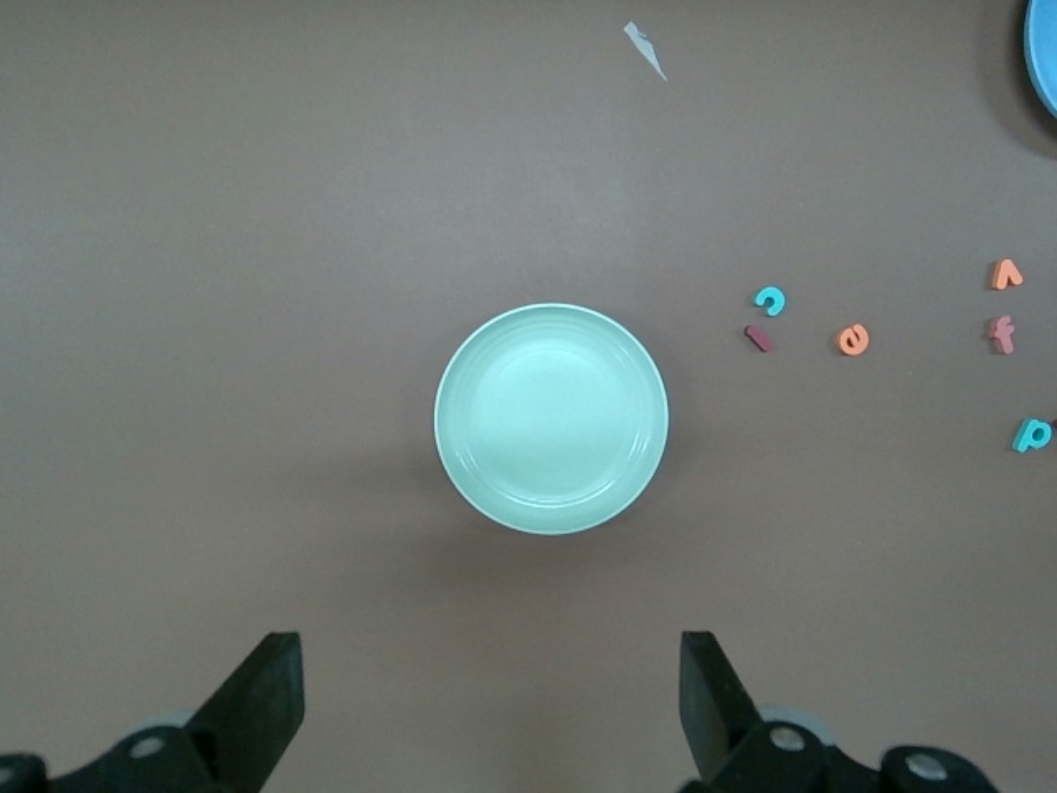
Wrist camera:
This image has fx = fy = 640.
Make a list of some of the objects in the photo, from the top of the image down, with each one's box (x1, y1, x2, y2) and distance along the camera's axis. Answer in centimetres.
orange plastic letter: [991, 258, 1024, 291]; 54.9 cm
blue plastic letter: [753, 286, 786, 317]; 54.8 cm
mint green plate: [434, 304, 669, 535]; 55.9 cm
orange plastic letter: [837, 324, 870, 357]; 55.6 cm

